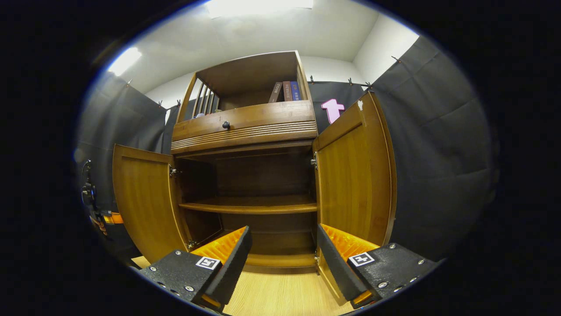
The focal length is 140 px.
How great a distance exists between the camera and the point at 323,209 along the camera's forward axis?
0.39 metres

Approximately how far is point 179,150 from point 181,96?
1820 millimetres

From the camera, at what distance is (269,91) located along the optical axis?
0.88 metres

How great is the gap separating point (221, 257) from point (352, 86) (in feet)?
5.05

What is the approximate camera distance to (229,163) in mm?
848

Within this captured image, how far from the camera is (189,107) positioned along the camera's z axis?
1051 mm

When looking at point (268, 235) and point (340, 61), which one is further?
point (340, 61)

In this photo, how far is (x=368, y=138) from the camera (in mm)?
155

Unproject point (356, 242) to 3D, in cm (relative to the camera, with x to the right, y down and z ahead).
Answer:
(6.4, 7.8, 8.8)

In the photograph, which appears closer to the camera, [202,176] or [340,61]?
[202,176]

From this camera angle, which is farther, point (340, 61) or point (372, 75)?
point (340, 61)

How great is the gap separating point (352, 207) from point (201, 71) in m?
0.98

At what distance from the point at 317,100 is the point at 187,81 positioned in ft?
6.78

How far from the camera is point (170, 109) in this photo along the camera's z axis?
0.93 metres

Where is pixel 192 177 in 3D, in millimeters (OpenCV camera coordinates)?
(-443, 90, 595)

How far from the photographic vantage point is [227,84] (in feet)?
2.51

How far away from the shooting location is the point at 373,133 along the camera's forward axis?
0.14 meters

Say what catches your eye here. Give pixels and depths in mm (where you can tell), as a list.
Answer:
- dark knob (226,125): 429 mm
- brown shoe cabinet (245,127): 441 mm
- pale wood floor (280,294)
- bare shelves (250,205): 513 mm
